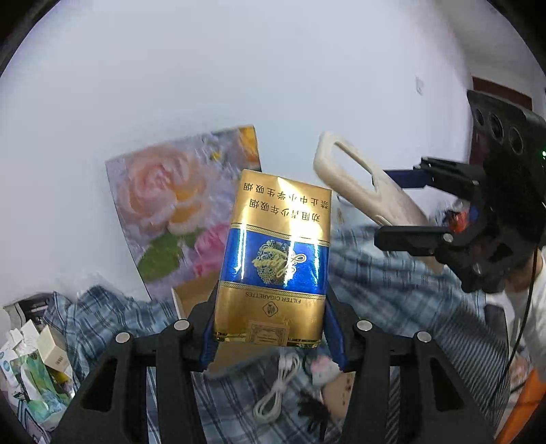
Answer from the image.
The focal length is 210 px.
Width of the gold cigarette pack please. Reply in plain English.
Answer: I'd put it at 0.050 m.
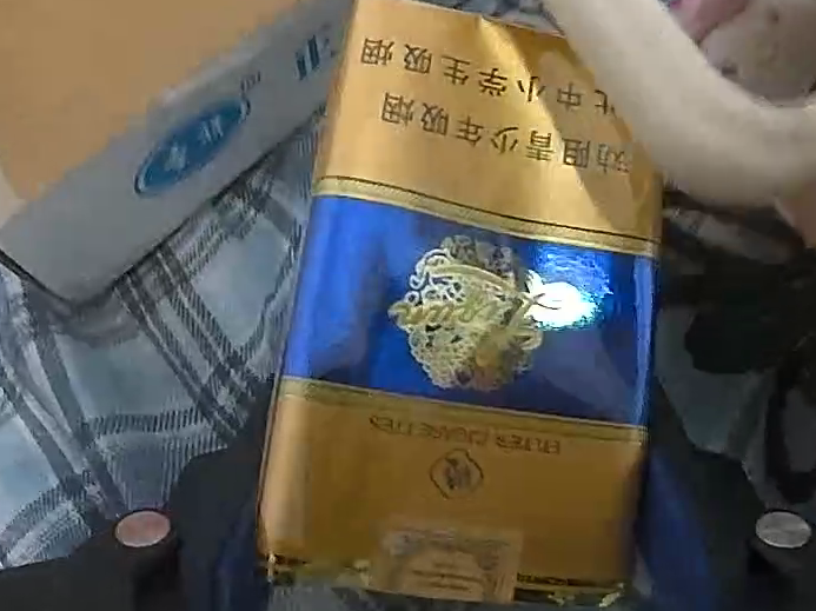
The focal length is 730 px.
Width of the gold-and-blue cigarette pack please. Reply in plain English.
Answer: I'd put it at 0.049 m.
